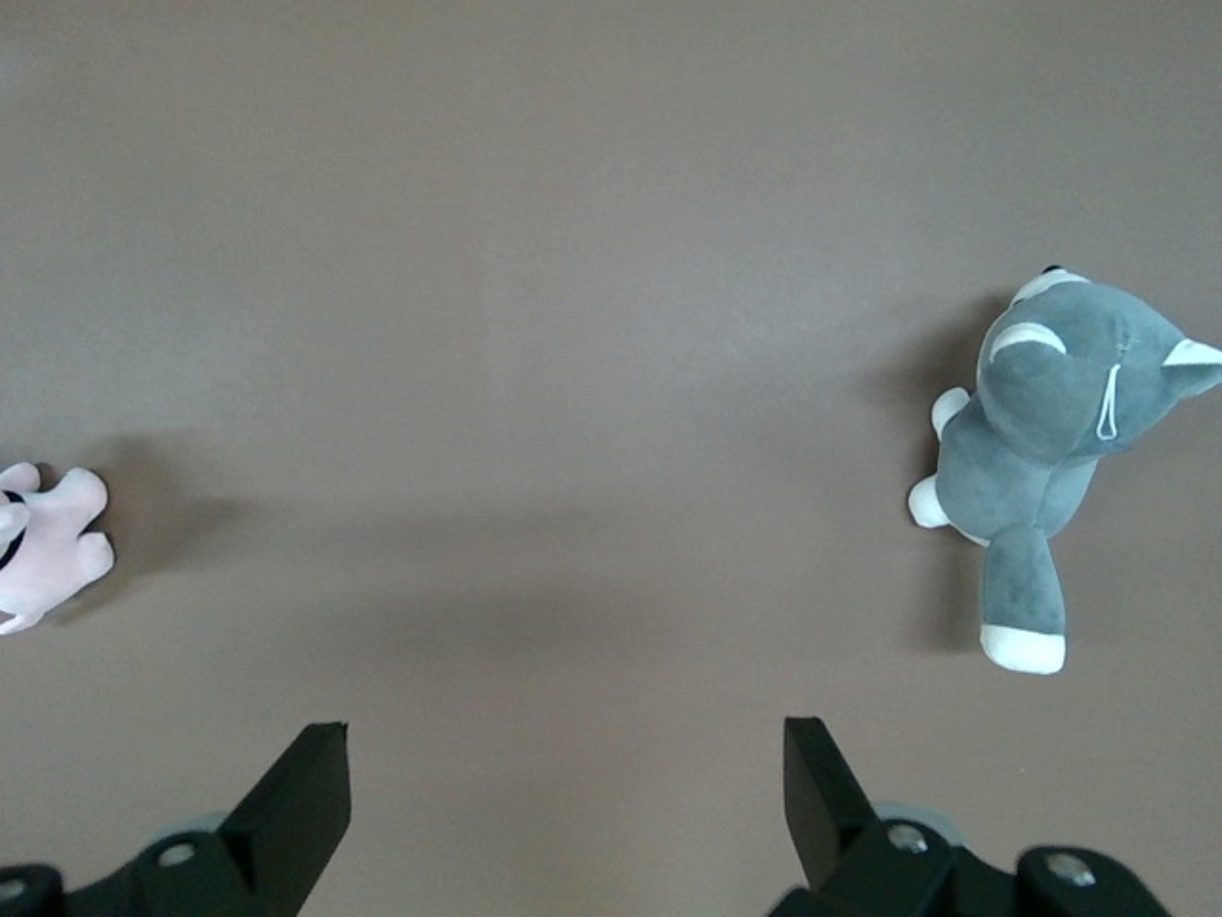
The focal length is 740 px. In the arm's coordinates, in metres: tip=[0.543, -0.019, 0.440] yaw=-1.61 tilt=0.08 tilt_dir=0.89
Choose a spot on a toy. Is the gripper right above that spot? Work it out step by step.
Toy: pixel (1083, 367)
Where the gripper would land: (631, 496)
Offset right in the picture ≈ 0.275 m
Offset up in the picture ≈ 0.092 m
Picture right, in the arm's axes = (cos(yaw), sin(yaw)) = (cos(-1.61), sin(-1.61)) = (-0.039, -0.999)
Picture up, in the arm's axes = (-sin(yaw), cos(yaw)) = (0.999, -0.039)
Move = offset right × picture right + offset up × picture up = 0.275 × (-0.039, -0.999) + 0.092 × (0.999, -0.039) = (0.081, -0.278) m
Goal = tip + move = (0.543, -0.019) + (0.081, -0.278) = (0.624, -0.297) m
Length of the move = √(0.081² + (-0.278)²) = 0.290 m
Lined up (within 0.02 m)? 0.290 ≥ 0.02, so no
